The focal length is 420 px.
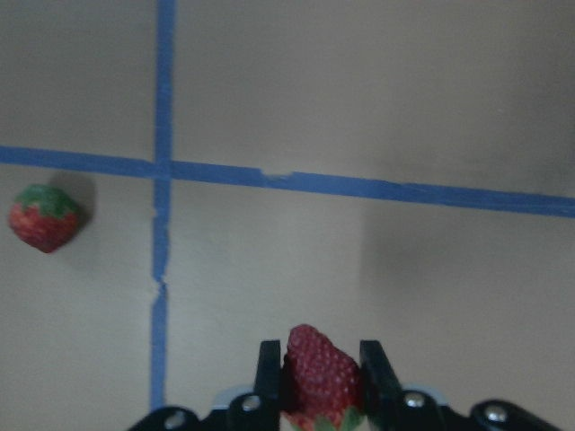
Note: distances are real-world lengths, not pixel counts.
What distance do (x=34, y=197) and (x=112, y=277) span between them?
0.195ft

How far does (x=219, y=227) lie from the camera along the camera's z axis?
226 millimetres

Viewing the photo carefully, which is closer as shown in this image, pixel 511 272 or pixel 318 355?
pixel 318 355

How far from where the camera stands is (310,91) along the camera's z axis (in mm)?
209

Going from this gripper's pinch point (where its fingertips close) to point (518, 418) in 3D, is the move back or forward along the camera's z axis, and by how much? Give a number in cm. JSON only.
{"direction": "back", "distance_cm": 5.8}

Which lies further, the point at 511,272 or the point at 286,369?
the point at 511,272

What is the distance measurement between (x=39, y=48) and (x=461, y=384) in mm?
290

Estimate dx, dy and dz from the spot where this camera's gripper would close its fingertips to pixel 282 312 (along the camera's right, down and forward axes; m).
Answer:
(-0.016, -0.005, 0.070)

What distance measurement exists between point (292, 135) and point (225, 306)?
0.102 metres

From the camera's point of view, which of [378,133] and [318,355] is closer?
[318,355]

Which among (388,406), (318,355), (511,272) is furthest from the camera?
(511,272)

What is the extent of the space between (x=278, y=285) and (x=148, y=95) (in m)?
0.122

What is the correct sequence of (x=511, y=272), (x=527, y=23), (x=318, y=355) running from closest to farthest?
1. (x=318, y=355)
2. (x=527, y=23)
3. (x=511, y=272)

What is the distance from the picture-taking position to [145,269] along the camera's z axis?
235 mm

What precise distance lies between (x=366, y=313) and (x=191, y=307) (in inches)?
3.83

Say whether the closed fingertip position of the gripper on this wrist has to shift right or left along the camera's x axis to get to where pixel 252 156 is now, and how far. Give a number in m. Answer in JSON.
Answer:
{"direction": "left", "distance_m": 0.031}

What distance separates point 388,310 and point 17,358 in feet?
0.742

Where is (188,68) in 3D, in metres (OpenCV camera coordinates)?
(-0.052, -0.076, 0.214)

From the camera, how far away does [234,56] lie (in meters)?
0.210

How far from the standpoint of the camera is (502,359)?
22.1 centimetres

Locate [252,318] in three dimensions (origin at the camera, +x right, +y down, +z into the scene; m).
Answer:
(-0.021, 0.057, 0.233)

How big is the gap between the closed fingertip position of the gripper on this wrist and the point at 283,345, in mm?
76

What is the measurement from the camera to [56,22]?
8.55 inches

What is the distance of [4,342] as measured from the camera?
255mm

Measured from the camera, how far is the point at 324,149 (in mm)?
213

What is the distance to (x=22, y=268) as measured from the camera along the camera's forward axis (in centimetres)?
24.5

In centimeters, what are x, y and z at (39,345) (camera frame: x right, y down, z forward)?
(-15.2, 7.8, 25.2)
